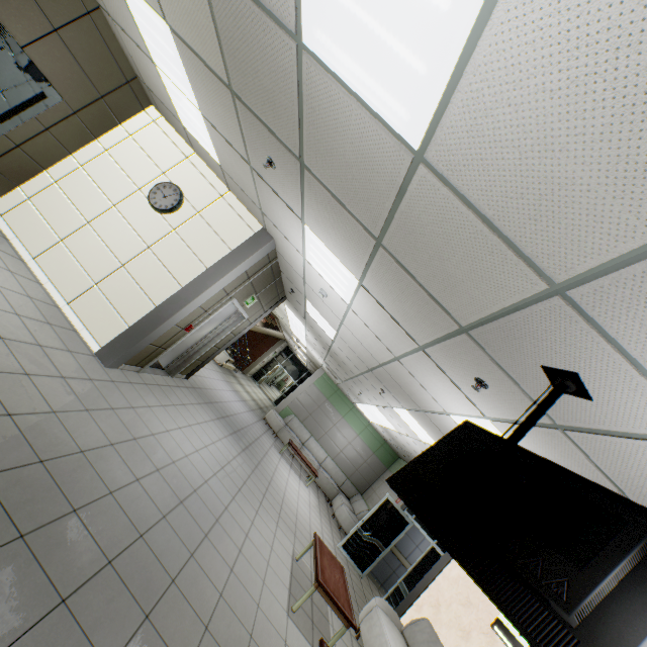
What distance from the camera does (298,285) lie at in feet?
21.2

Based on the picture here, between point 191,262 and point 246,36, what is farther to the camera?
point 191,262

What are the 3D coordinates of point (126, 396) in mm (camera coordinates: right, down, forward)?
(-2916, 1087, 4797)

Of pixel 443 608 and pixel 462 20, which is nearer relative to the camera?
pixel 462 20

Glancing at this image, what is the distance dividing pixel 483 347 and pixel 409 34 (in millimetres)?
2042

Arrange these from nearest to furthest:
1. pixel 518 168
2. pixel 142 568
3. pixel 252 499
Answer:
1. pixel 518 168
2. pixel 142 568
3. pixel 252 499

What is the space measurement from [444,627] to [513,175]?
7.23 m

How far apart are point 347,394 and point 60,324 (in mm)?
10290

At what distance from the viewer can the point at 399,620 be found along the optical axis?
605 cm

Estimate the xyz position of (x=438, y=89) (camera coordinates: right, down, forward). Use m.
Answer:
(0.50, -1.03, 1.42)

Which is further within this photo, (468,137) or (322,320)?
(322,320)

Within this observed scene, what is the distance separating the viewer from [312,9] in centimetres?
166

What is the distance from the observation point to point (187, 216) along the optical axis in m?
5.53

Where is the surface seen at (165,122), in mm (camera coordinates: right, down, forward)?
(-2896, -3673, 5922)

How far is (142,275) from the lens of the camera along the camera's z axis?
207 inches

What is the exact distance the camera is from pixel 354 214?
2756mm

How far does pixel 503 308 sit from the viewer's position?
6.79 feet

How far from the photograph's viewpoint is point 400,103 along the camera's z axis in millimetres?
1622

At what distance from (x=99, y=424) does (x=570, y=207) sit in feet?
15.2

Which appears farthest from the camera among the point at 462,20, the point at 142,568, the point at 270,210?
the point at 270,210

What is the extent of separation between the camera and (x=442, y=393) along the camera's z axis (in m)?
4.04

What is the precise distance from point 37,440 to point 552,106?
4.11 m

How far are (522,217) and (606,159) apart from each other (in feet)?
1.35
